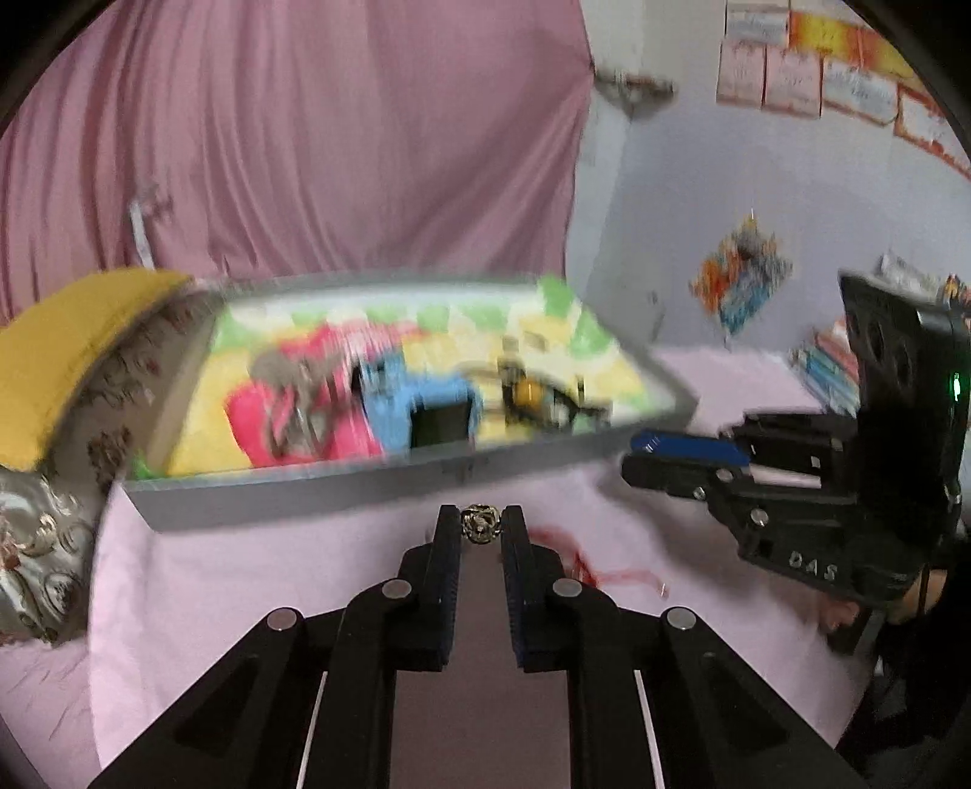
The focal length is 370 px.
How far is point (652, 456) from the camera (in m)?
0.150
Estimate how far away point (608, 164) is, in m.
1.180
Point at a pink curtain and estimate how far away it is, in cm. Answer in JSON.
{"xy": [304, 140], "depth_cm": 80.2}
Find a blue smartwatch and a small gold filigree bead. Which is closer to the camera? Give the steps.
Blue smartwatch: pixel (431, 407), depth ≈ 17.7 cm
Small gold filigree bead: pixel (480, 524), depth ≈ 12.3 cm
Depths: 12.3 < 17.7
Closer to the camera: small gold filigree bead
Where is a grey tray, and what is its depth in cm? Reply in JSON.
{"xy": [365, 486], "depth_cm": 15.7}
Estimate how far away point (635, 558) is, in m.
0.171
